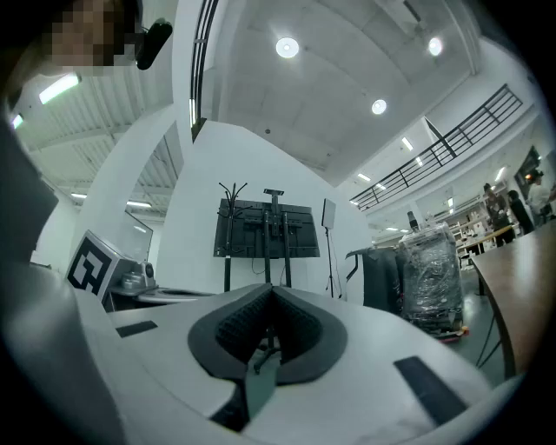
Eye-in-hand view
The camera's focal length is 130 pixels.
Depth to pixel (208, 223), please. Report lengths in m. Answer in JSON.
Answer: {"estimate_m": 1.49}
Give an estimate of the distance between pixel (329, 177) and pixel (321, 188). Report lengths in m. Answer in JSON.
Answer: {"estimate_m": 5.04}
Give the depth of pixel (265, 169) relative to the camera. Report lengths in m. Answer in JSON.
Answer: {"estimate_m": 2.15}
